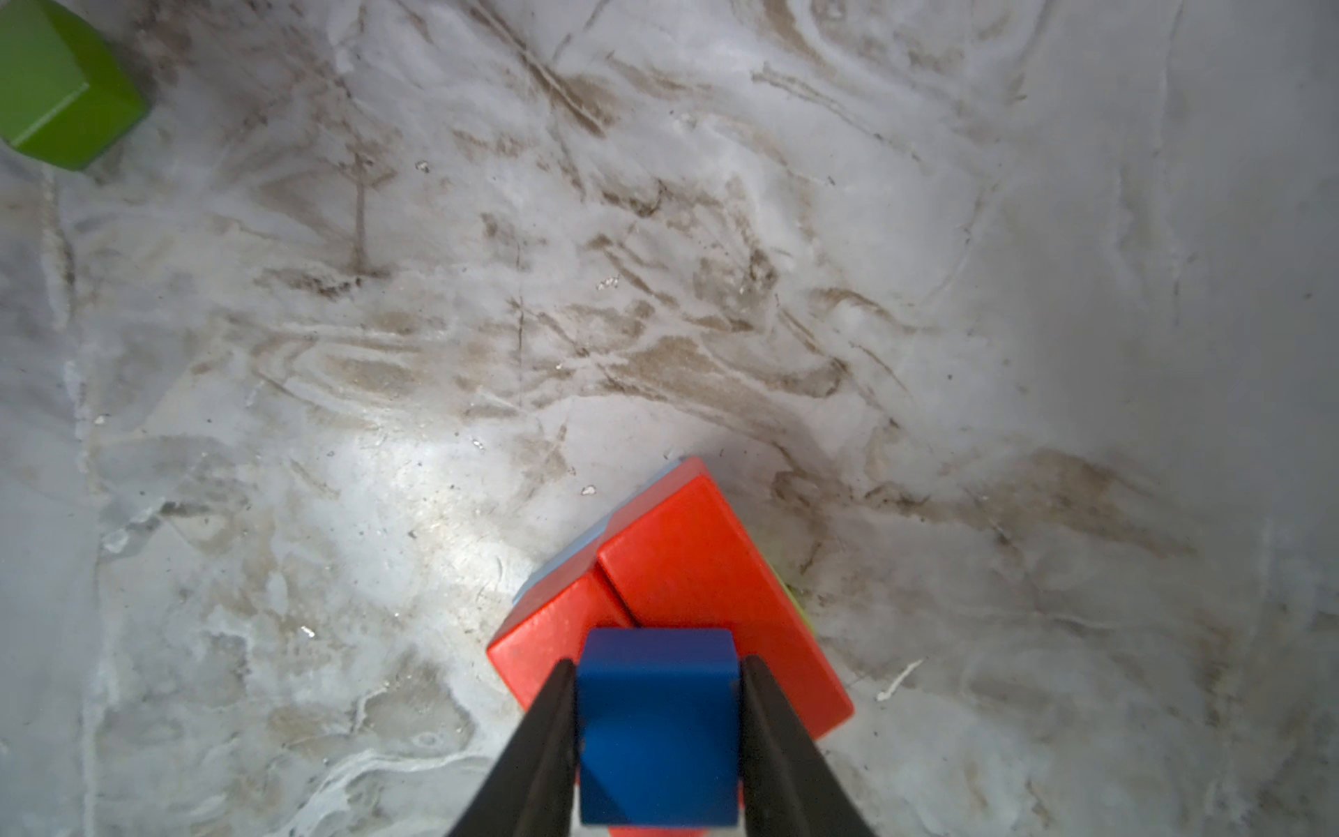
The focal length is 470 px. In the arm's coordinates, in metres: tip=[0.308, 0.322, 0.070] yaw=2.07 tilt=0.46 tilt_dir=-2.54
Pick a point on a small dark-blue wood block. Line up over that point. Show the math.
Small dark-blue wood block: at (657, 724)
Where the gripper would land: (653, 681)
Offset right in the image ≈ 0.000 m
Offset up in the image ≈ -0.001 m
Image right, in the arm's axes = (cos(yaw), sin(yaw)) = (cos(2.07), sin(2.07)) = (-0.479, 0.878)
Image up, in the arm's axes = (-sin(yaw), cos(yaw)) = (-0.878, -0.479)
Move = offset right × image right + offset up × image up = 0.000 × (-0.479, 0.878) + (-0.001) × (-0.878, -0.479) = (0.001, 0.000) m
New position = tip + move = (0.308, 0.322) + (0.001, 0.000) = (0.309, 0.322) m
Distance to move = √(0.001² + 0.000²) = 0.001 m
Lined up already (within 0.02 m)? 0.001 < 0.02, so yes
